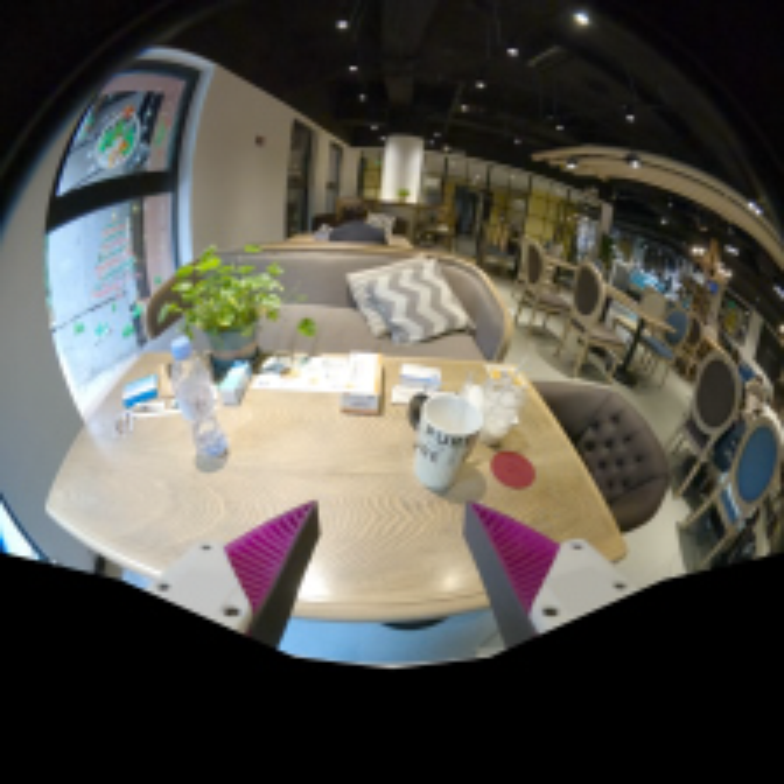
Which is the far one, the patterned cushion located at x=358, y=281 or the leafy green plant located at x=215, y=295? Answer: the patterned cushion
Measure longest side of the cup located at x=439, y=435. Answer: about 14.8cm
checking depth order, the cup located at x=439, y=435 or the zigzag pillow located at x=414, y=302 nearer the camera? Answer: the cup
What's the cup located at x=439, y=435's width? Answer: about 7.9cm
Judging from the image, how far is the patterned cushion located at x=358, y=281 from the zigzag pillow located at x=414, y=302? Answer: about 33.0cm
